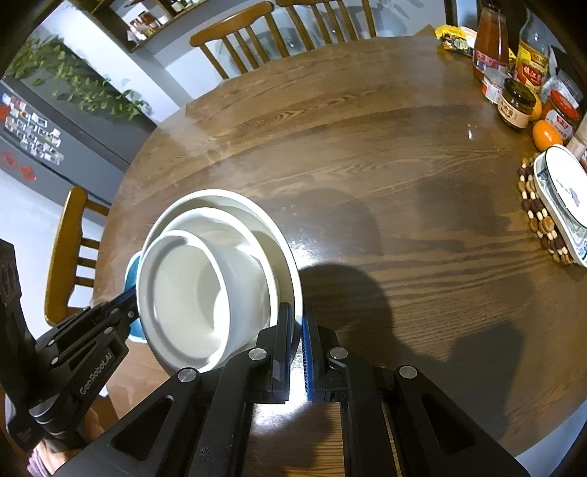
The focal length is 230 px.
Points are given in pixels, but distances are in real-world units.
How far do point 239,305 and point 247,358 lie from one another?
0.037m

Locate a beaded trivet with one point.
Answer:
[542, 224]

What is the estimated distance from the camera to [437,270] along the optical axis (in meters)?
0.187

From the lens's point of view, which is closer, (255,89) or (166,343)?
(166,343)

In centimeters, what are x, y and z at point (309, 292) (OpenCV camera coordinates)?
(1.8, 4.3, 22.7)

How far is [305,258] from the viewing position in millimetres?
240

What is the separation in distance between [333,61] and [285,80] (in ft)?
0.374

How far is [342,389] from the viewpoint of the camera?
0.208 feet

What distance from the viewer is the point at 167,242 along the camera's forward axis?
12.5 cm

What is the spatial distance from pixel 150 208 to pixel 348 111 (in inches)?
15.81

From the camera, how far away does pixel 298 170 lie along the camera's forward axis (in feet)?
0.918

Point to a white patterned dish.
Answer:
(565, 194)

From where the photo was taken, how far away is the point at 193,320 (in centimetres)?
14.6

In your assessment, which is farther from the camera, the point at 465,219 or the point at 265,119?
the point at 265,119

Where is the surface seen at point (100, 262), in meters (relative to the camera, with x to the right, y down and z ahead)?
(-0.493, 0.030, 0.430)

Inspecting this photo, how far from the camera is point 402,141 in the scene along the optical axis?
0.240 meters

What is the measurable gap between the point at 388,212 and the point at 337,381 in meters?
0.197

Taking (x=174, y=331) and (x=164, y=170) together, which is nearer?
(x=174, y=331)

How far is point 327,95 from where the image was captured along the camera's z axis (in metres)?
0.311
